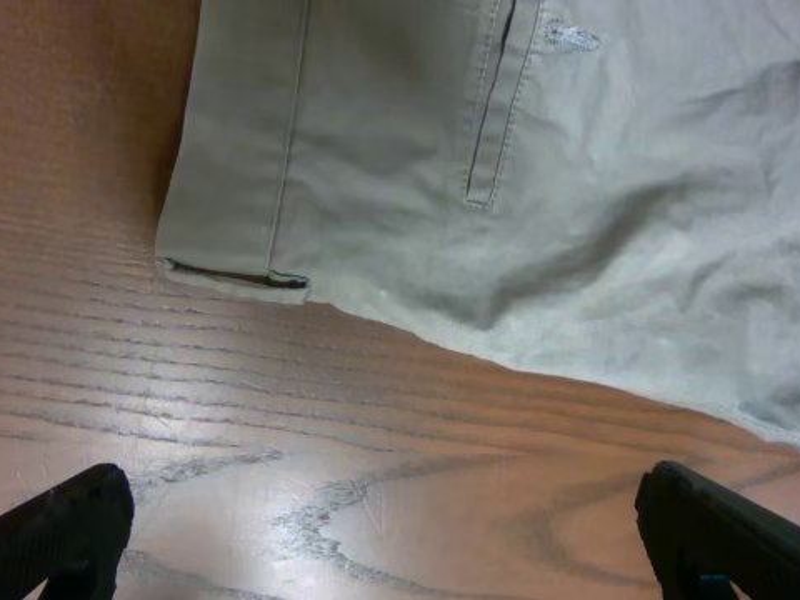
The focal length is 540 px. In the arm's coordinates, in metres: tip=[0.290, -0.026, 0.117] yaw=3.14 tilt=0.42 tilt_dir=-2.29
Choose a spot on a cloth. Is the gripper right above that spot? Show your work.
Cloth: pixel (585, 184)
Where the gripper would land: (294, 339)
Gap right in the picture ≈ 0.124 m
Gap up in the picture ≈ 0.064 m
Picture right, in the arm's axes = (cos(yaw), sin(yaw)) = (cos(3.14), sin(3.14)) = (-1.000, 0.002)
Picture up, in the arm's axes = (-sin(yaw), cos(yaw)) = (-0.002, -1.000)
Move = gap right × picture right + gap up × picture up = 0.124 × (-1.000, 0.002) + 0.064 × (-0.002, -1.000) = (-0.124, -0.064) m
Goal = tip + move = (0.290, -0.026) + (-0.124, -0.064) = (0.166, -0.090) m
Distance to move = √((-0.124)² + (-0.064)²) = 0.140 m
Lined up (within 0.02 m)? 0.140 ≥ 0.02, so no
